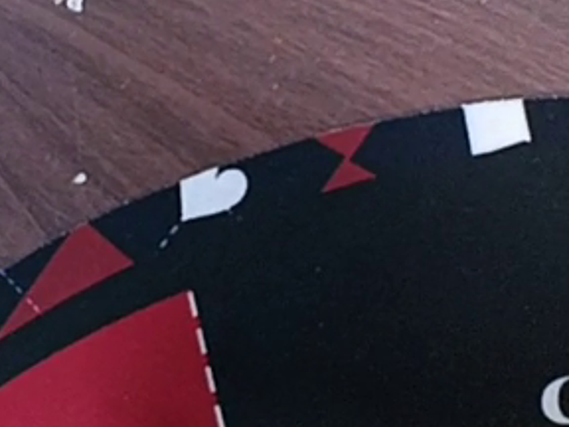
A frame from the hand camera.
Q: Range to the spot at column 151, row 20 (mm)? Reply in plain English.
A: In camera coordinates, the spot at column 151, row 20 has a depth of 160 millimeters.
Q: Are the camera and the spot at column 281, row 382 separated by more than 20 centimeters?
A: no
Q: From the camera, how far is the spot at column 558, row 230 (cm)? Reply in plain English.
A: In camera coordinates, the spot at column 558, row 230 has a depth of 11.3 centimeters.
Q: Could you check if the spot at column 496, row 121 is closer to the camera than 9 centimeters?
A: no
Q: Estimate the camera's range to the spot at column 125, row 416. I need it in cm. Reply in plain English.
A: Seen from the camera, the spot at column 125, row 416 lies at a depth of 12.5 centimeters.
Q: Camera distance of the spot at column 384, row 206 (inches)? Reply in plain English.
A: The spot at column 384, row 206 is at a depth of 4.9 inches.
